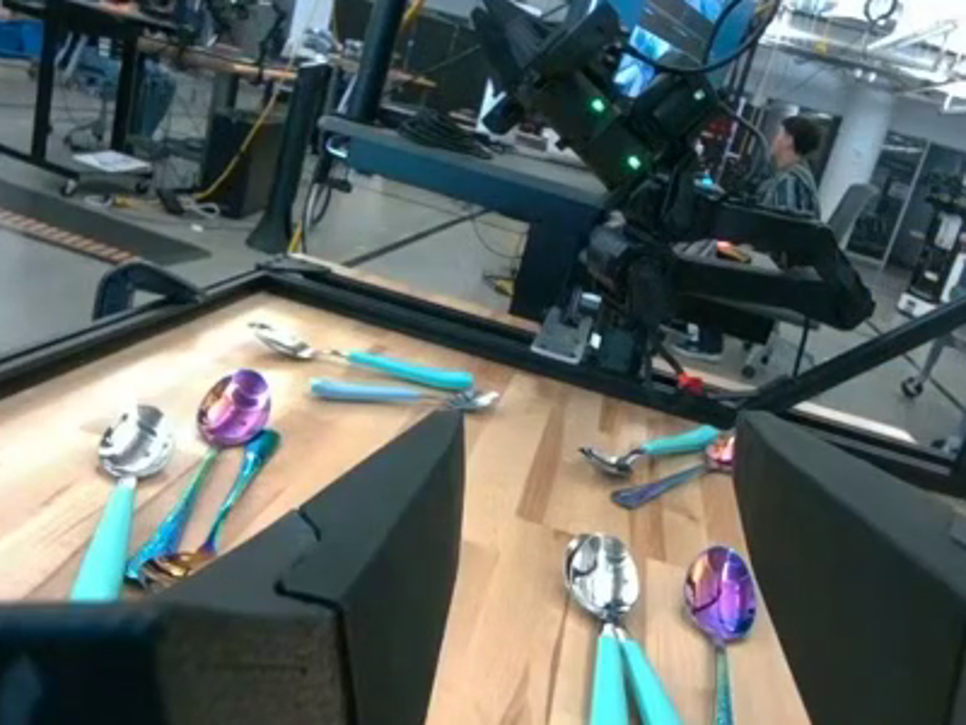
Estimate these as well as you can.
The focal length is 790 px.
Q: In a photo editor, should I drag the iridescent purple spoon at 720,581 right or left to bring it horizontally closer to the teal handle at 102,554?
A: left
Q: Where should a highlight box go to cover the iridescent purple spoon at 720,581, left or right?
A: right
Q: In a horizontally flipped copy of this photo, is the teal handle at 102,554 to the left or right of the silver spoon at 597,569?
A: right
